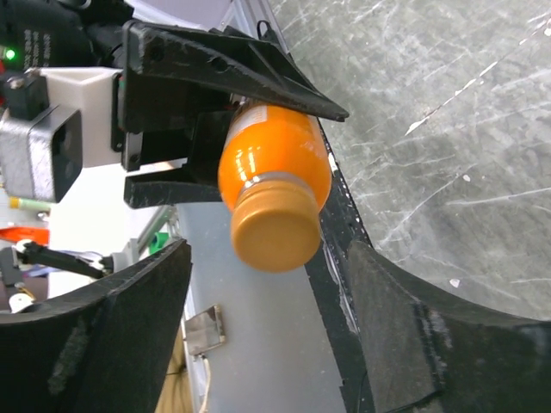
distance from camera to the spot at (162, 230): 96.2 cm
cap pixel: (275, 231)
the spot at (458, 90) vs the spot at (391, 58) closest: The spot at (458, 90)
